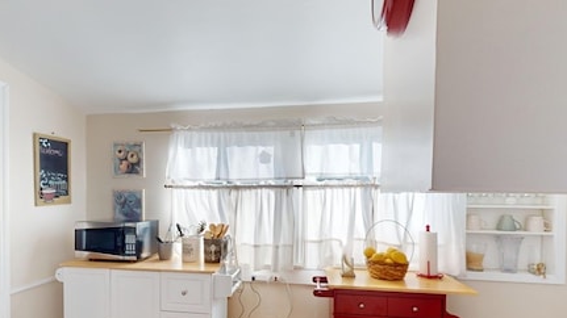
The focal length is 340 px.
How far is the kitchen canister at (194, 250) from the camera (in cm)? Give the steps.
Opposite edges: (192, 235), (192, 262)
True size ≈ 19.3 cm
Apparent size = 262 - 235 = 27 px
Depth = focal length × true size / apparent size = 340 × 19.3 / 27 = 243.0 cm
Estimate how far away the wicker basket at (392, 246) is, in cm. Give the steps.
Opposite edges: (388, 219), (388, 281)
True size ≈ 37.8 cm
Apparent size = 281 - 219 = 62 px
Depth = focal length × true size / apparent size = 340 × 37.8 / 62 = 207.3 cm
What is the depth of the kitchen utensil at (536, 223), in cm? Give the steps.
Opposite edges: (525, 224), (550, 224)
True size ≈ 17.5 cm
Apparent size = 550 - 525 = 25 px
Depth = focal length × true size / apparent size = 340 × 17.5 / 25 = 238.0 cm
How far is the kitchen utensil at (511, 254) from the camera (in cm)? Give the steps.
Opposite edges: (510, 234), (510, 273)
True size ≈ 26.9 cm
Apparent size = 273 - 234 = 39 px
Depth = focal length × true size / apparent size = 340 × 26.9 / 39 = 234.5 cm
